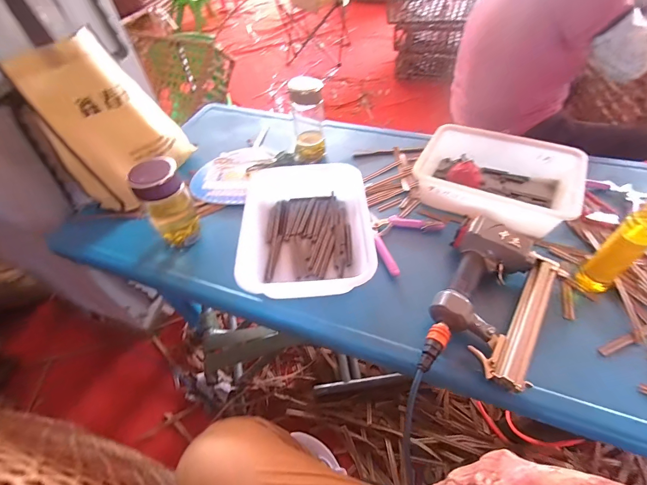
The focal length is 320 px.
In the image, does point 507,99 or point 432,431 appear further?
point 507,99

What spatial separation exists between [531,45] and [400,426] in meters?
0.982

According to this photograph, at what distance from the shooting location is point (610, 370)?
0.412 metres

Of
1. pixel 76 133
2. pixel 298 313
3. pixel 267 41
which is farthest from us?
pixel 267 41

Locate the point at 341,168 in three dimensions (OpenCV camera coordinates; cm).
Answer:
(3.6, -14.9, 64.6)

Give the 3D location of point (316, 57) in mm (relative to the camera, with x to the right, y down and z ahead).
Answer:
(-50, -1291, 2224)

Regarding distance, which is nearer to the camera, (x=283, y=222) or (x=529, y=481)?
(x=529, y=481)

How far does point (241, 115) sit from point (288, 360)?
0.698 meters

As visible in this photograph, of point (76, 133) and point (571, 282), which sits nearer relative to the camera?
point (571, 282)

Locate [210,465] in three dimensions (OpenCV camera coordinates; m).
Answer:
(-0.137, 0.271, 0.388)

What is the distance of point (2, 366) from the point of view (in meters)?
0.794

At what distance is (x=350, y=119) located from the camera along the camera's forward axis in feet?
5.696

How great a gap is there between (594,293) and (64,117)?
2.890 feet

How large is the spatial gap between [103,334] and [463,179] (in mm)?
1112

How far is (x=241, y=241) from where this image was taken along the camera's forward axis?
1.670 feet

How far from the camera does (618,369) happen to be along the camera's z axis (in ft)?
1.350

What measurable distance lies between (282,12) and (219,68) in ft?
3.972

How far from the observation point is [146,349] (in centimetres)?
91.7

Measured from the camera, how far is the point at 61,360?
0.932 metres

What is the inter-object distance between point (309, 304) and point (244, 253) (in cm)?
13.0

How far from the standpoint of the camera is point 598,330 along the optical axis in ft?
1.464

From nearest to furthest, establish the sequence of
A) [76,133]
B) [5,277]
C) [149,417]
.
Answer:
[76,133]
[149,417]
[5,277]

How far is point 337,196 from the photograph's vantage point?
0.640 metres
